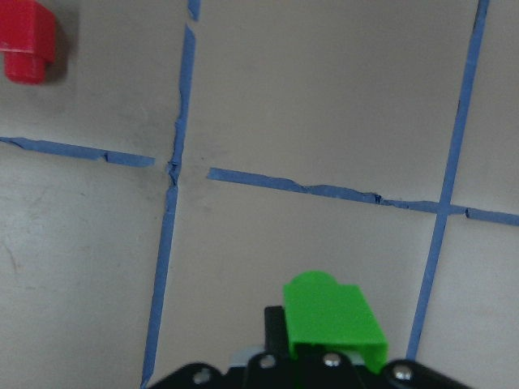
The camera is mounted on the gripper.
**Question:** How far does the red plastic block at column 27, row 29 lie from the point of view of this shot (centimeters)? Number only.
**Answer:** 26.9

